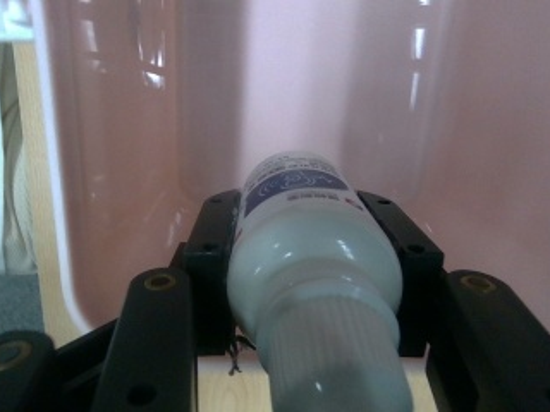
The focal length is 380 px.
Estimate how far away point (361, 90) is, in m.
0.204
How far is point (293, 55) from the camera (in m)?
0.198
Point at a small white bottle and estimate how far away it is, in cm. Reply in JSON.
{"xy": [313, 280], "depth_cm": 6.3}
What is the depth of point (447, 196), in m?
0.207
